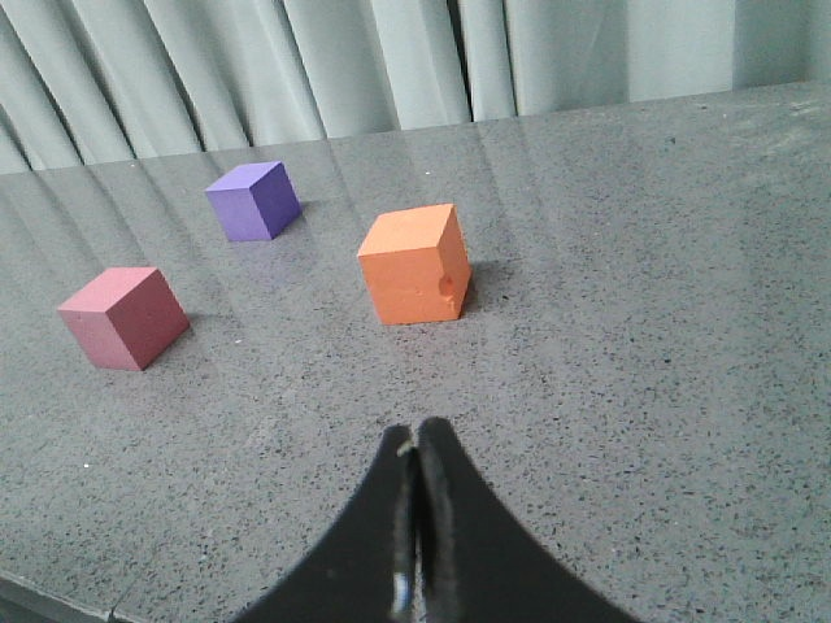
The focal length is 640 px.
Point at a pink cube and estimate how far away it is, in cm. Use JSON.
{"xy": [125, 317], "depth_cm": 48.2}
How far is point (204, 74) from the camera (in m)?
0.90
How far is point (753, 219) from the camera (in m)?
0.45
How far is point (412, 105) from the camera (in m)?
0.80
